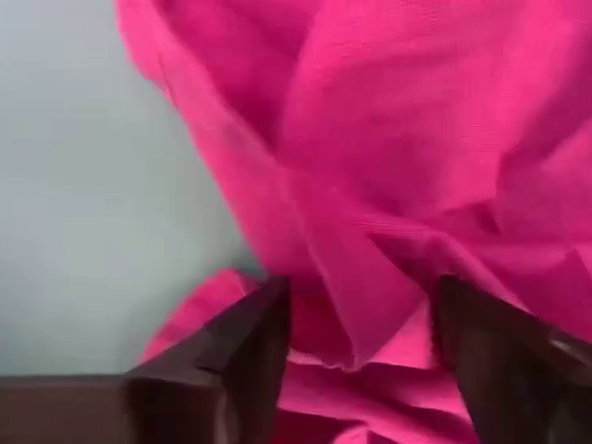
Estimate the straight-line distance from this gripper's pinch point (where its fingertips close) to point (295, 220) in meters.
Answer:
0.03

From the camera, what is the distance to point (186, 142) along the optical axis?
150 millimetres

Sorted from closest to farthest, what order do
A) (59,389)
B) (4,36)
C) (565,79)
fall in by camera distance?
(59,389) < (565,79) < (4,36)

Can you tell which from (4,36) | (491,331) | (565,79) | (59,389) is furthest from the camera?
(4,36)

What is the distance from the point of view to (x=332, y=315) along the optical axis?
0.11 metres

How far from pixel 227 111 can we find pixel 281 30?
0.092 feet

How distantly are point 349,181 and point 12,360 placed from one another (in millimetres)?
184

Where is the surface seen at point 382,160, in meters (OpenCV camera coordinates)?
(0.025, -0.017, 0.112)

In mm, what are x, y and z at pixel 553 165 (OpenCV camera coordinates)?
(72, -16, 107)

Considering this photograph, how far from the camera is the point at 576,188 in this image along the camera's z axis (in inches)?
4.20

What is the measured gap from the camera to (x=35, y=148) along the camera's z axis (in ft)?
0.54

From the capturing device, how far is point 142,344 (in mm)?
182

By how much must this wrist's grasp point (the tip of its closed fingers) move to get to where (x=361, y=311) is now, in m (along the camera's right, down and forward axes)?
(-0.001, 0.004, -0.003)

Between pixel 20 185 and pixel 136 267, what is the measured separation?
2.22 inches

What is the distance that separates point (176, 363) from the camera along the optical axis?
63 mm

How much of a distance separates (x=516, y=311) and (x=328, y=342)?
0.05 metres

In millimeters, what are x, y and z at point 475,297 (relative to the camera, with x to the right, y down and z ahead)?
(40, 17, 86)

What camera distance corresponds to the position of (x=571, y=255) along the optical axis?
0.11m

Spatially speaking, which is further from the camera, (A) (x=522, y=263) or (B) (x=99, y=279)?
(B) (x=99, y=279)

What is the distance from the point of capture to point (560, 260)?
108 mm

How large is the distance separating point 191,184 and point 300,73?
6.9cm

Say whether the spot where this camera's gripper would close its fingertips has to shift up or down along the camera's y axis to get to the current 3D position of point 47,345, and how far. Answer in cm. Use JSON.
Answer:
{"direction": "down", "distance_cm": 3.7}

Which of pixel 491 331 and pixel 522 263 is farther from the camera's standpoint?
pixel 522 263

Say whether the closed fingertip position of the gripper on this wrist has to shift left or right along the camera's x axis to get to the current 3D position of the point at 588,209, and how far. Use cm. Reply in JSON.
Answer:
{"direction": "right", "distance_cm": 6.5}

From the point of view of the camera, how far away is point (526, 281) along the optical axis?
0.362 feet

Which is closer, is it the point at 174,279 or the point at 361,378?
the point at 361,378

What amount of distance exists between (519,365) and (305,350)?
0.196ft
